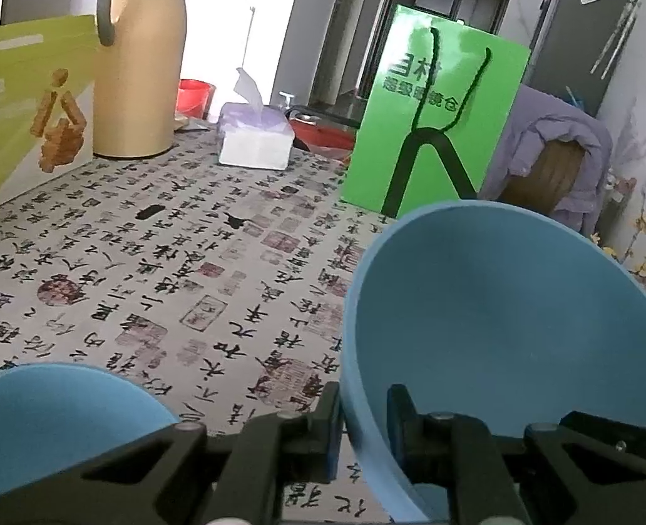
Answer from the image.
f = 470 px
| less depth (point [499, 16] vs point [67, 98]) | point [67, 98] |
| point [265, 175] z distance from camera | 0.681 metres |
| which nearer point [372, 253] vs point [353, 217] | point [372, 253] |
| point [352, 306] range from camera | 0.141 metres |
